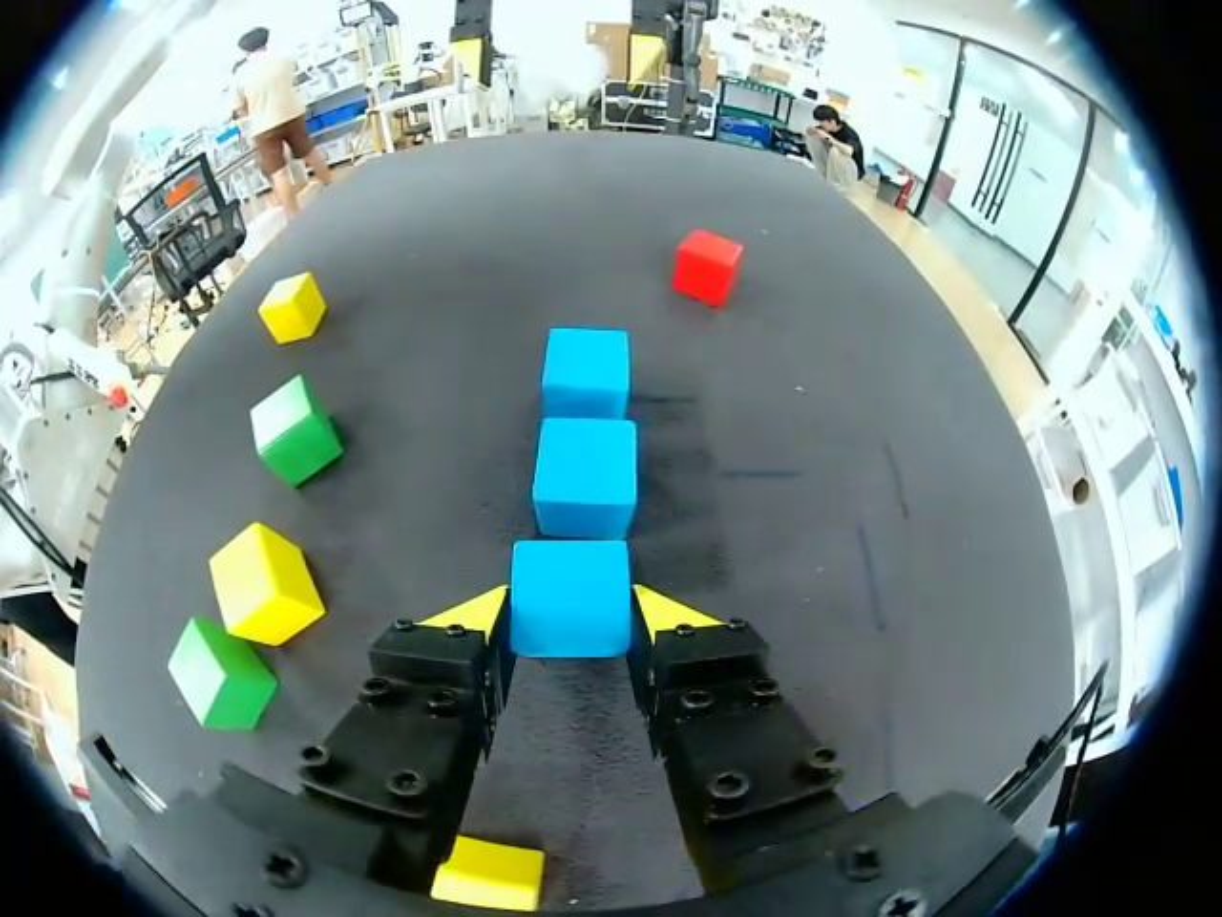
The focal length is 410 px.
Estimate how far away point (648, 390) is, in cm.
17.4
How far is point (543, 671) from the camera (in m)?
0.112
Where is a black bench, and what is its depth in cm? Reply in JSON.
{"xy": [860, 480], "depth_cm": 14.9}
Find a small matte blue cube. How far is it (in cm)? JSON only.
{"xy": [569, 583], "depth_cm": 9.5}
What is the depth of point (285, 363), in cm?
18.9
